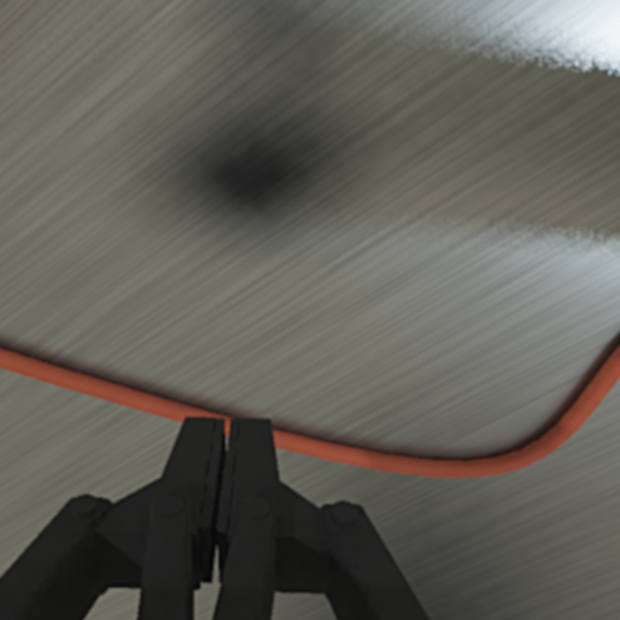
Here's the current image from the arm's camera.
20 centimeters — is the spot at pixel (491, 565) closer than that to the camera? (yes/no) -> no
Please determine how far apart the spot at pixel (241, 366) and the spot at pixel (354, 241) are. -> 5.9 centimeters
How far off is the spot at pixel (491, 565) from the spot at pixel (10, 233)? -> 23.2 centimeters
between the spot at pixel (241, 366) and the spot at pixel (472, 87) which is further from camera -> the spot at pixel (241, 366)
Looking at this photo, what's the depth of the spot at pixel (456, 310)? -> 20.5 centimeters
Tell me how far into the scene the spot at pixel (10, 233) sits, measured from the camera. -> 18.4 centimeters
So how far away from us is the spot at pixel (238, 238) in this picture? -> 18.9 centimeters
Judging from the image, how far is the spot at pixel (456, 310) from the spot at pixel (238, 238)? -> 7.6 centimeters
